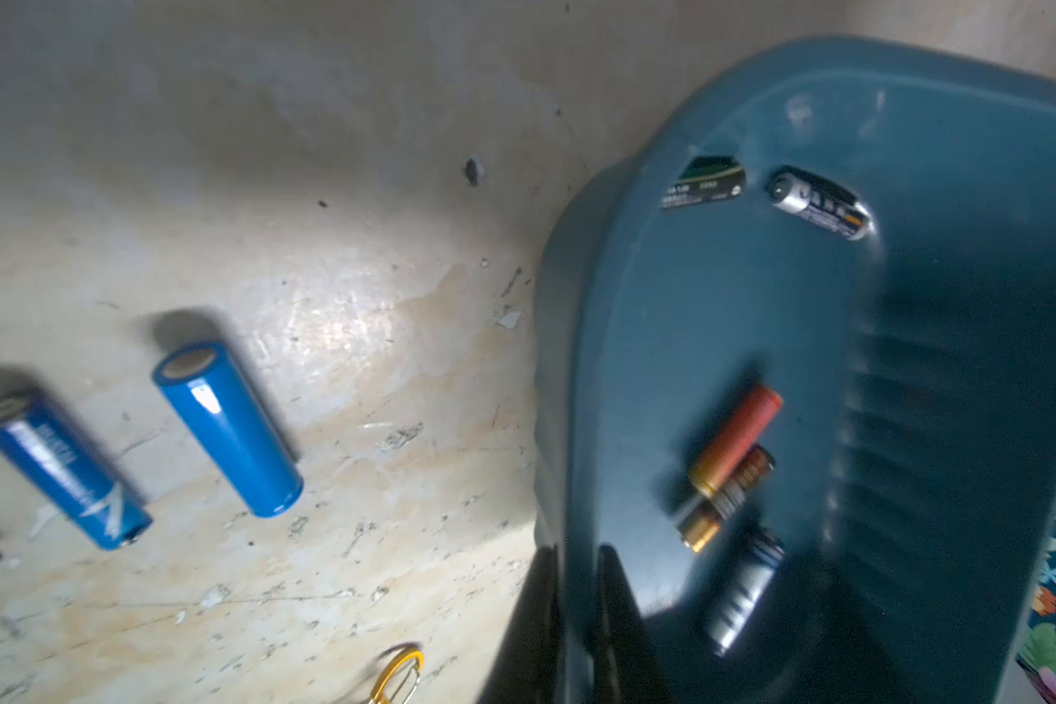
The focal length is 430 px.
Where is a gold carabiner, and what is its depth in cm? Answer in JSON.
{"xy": [408, 654], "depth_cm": 21.2}
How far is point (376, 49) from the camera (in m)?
0.089
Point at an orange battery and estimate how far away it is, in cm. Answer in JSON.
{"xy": [760, 406], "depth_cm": 15.1}
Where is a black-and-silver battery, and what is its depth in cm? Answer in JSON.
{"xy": [760, 559], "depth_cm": 17.4}
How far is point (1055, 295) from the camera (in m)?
0.112
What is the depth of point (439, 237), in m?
0.114
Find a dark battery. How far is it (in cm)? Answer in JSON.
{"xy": [713, 178], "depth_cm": 11.2}
